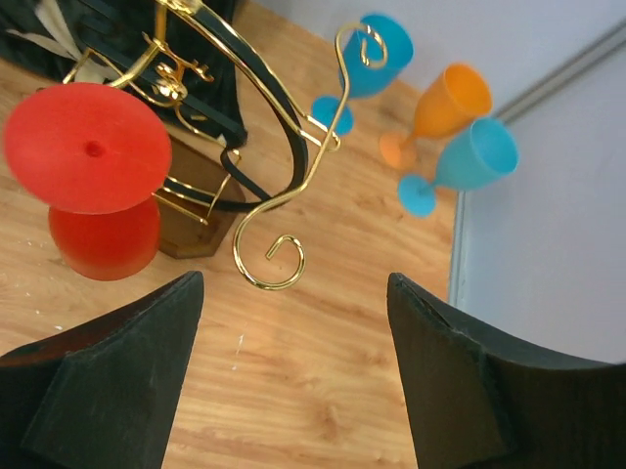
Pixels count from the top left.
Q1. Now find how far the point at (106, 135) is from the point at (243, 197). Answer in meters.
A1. 0.310 m

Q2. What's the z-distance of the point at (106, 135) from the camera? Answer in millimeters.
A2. 198 mm

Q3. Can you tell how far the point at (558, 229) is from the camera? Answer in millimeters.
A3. 524 mm

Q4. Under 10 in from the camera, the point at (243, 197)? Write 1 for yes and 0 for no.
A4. 0

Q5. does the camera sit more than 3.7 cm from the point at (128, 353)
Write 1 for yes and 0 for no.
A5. 1

